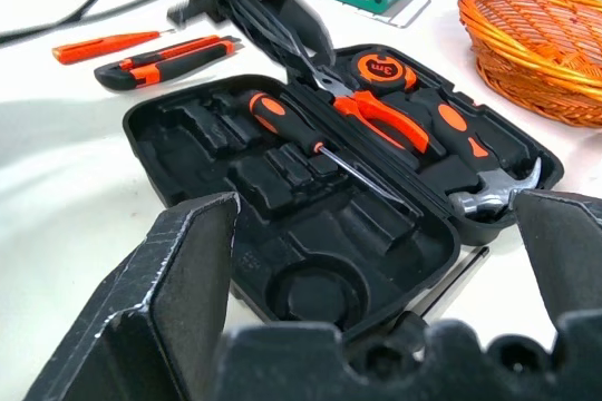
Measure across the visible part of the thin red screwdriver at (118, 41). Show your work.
Actual size ≈ 10.5 cm
Edge pixels: (56, 57), (158, 32)
Apparent size = √((158 − 56)² + (57 − 32)²) = 105 px
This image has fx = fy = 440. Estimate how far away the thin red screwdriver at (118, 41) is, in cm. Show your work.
Distance = focal length × actual size / apparent size = 440 × 10.5 / 105 = 44.0 cm
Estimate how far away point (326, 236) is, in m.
0.276
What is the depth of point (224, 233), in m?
0.091
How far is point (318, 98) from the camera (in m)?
0.376
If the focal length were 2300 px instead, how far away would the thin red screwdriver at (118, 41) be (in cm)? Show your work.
Distance = focal length × actual size / apparent size = 2300 × 10.5 / 105 = 230.0 cm
